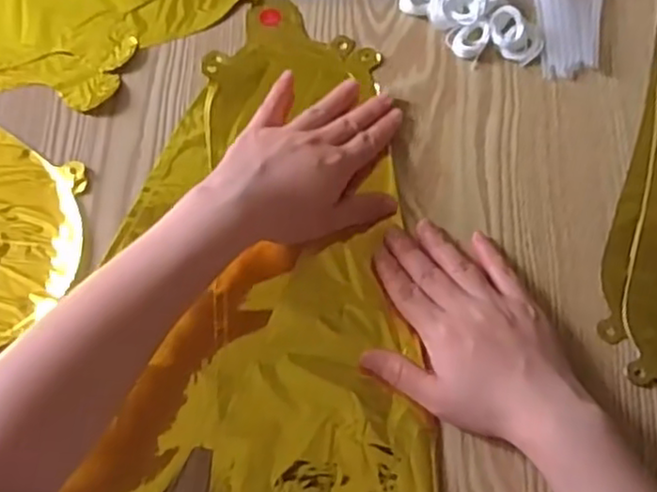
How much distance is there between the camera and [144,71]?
0.49 meters

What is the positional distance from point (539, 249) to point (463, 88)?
0.420 feet

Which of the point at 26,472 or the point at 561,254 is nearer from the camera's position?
the point at 26,472

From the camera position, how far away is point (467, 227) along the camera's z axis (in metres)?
0.46

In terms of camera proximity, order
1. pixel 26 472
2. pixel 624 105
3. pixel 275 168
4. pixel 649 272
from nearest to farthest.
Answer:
pixel 26 472, pixel 275 168, pixel 649 272, pixel 624 105

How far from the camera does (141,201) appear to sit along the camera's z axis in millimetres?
458

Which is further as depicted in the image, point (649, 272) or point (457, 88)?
point (457, 88)

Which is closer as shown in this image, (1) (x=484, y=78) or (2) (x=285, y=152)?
(2) (x=285, y=152)

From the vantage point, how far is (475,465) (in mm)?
405

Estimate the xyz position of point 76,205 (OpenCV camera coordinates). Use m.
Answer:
(-0.171, -0.027, 0.453)

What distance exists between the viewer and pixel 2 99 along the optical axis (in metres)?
0.48

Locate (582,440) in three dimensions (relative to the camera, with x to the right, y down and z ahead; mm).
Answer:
(137, 106, 367)

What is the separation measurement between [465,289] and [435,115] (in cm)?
13.6

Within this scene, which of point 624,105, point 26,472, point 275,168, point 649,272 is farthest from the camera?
point 624,105

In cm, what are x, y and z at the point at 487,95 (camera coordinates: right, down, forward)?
(11.1, -10.5, 49.5)

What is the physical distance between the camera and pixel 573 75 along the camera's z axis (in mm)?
499

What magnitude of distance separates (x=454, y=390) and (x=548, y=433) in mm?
55

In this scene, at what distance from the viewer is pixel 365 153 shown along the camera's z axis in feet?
1.49

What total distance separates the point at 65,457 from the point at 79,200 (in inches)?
7.75

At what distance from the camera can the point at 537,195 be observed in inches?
18.52

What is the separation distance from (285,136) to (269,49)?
0.10 metres

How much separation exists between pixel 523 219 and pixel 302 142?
6.19 inches

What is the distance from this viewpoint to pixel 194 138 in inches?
18.76
